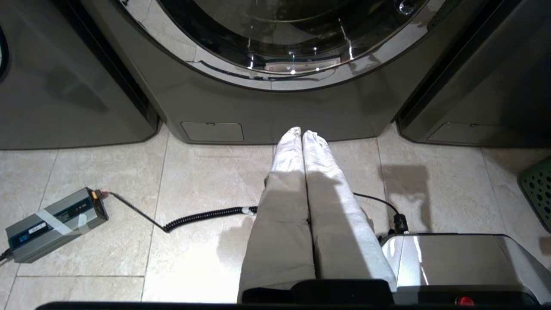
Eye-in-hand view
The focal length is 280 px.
Distance of pixel (496, 106) from camera < 37 cm? Reply YES or NO.

NO

Give the depth of pixel (274, 26) relative to the camera. Measure in centimetres. Reply in plain English.

Roughly 48.7 cm.

Out of pixel (163, 203) and pixel (338, 34), which is closer in? Reply in plain English.

Pretty sure it's pixel (338, 34).

